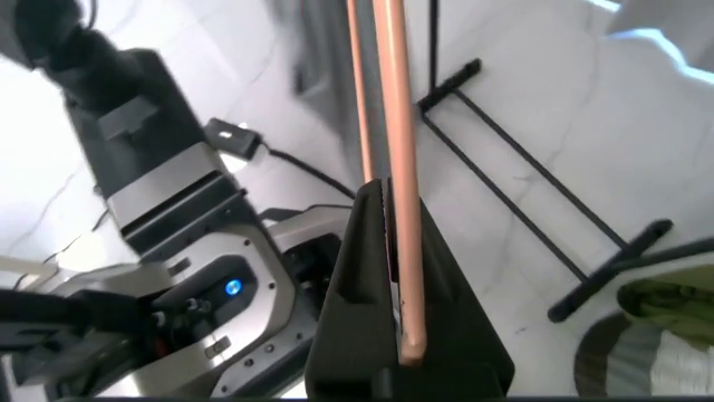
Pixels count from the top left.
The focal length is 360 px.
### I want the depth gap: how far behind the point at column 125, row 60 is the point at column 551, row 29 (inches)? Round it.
29 in.

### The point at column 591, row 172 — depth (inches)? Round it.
41 in.

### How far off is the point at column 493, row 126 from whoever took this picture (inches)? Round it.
45 in.

